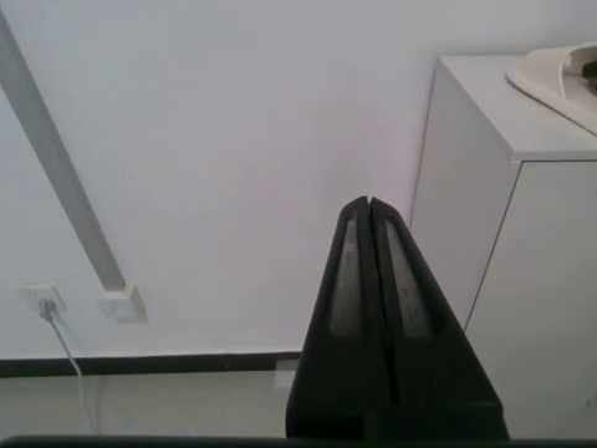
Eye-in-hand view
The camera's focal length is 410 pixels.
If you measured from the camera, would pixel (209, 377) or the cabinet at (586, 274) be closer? cabinet at (586, 274)
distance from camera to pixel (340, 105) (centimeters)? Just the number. 52.7
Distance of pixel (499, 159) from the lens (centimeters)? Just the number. 31.3
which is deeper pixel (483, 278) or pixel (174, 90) pixel (174, 90)
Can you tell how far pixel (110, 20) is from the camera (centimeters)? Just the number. 47.6
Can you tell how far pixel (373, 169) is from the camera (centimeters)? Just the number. 58.0
